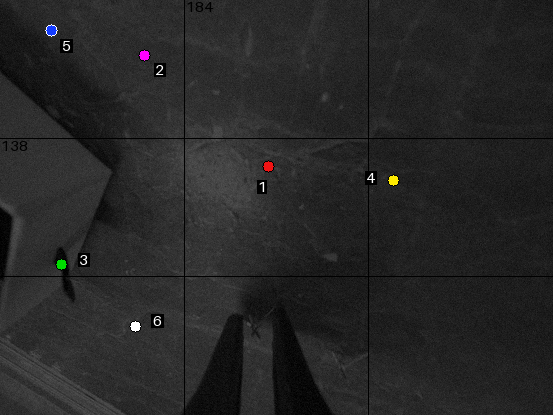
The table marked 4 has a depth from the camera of 0.067m.
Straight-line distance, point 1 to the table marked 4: 0.035m.
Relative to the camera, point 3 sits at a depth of 0.081m.
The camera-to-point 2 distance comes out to 0.063m.
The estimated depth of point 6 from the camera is 0.124m.
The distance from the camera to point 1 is 0.071m.
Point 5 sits 0.064m from the camera.
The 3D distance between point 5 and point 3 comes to 0.074m.
